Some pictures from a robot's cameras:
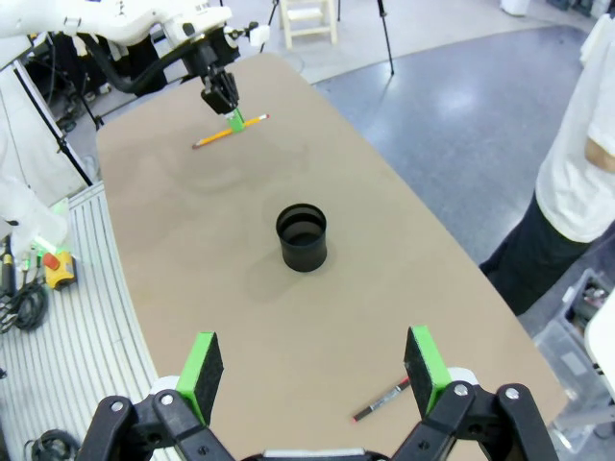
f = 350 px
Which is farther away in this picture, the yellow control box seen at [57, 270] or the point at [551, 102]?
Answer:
The point at [551, 102].
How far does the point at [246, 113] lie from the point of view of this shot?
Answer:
845 millimetres.
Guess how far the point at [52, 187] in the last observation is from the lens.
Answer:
1725 millimetres.
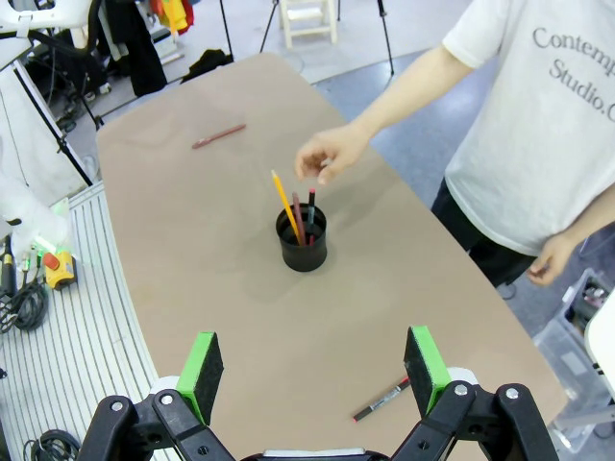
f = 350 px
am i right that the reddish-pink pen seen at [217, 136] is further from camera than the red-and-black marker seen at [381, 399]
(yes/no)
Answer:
Yes.
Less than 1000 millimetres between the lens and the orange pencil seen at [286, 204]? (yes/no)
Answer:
Yes.
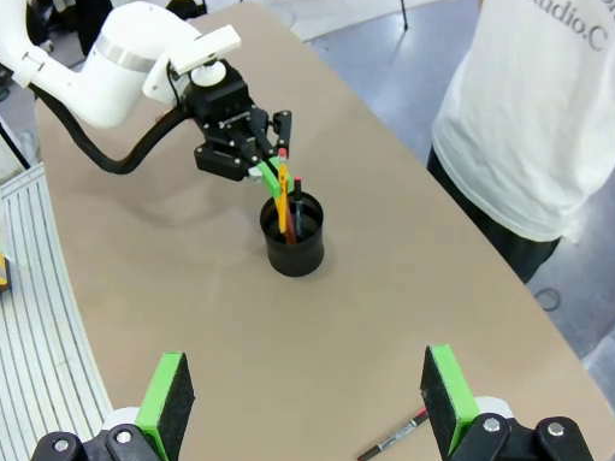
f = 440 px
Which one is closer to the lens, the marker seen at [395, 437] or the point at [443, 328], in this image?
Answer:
The marker seen at [395, 437].
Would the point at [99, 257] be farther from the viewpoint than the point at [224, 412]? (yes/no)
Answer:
Yes.
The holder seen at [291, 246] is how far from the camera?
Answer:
552 millimetres.
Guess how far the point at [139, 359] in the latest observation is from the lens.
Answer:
569 millimetres.
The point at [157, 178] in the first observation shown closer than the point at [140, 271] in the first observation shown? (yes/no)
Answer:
No.
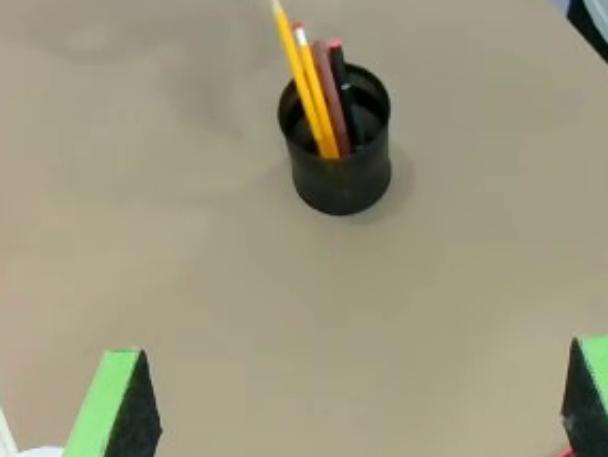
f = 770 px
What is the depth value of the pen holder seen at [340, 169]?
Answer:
560 millimetres.
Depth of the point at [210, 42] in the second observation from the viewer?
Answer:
2723 millimetres.
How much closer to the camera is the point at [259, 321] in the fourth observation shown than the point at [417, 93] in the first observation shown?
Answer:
1661 millimetres.
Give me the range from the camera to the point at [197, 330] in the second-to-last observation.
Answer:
587 millimetres.
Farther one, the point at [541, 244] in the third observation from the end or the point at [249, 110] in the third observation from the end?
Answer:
The point at [249, 110] in the third observation from the end.
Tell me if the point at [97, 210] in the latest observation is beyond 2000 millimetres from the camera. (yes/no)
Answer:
No.
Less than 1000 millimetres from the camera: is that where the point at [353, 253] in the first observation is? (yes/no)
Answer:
Yes.
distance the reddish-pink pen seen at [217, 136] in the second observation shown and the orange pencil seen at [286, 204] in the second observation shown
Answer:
373 millimetres.
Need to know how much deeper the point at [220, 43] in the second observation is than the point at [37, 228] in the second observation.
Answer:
1944 millimetres.
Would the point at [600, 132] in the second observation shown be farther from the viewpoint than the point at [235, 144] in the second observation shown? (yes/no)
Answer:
No.
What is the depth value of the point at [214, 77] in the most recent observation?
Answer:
693 millimetres.
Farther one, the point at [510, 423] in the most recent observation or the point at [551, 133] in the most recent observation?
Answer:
The point at [551, 133] in the most recent observation.
